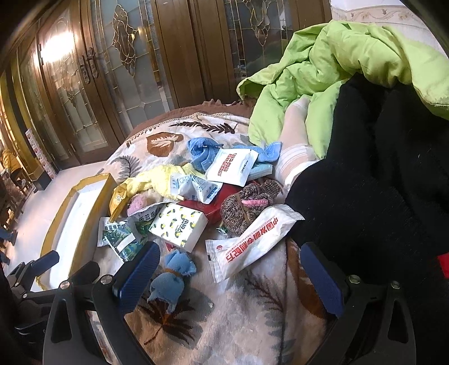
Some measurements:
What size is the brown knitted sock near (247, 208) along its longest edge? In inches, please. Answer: That's around 3.5 in.
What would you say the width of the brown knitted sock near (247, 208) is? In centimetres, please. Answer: My estimate is 4.0 cm.
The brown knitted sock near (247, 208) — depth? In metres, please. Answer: Close to 0.219 m.
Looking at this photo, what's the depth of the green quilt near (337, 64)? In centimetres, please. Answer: Estimated at 25.0 cm.
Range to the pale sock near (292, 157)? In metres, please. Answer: Around 0.284 m.
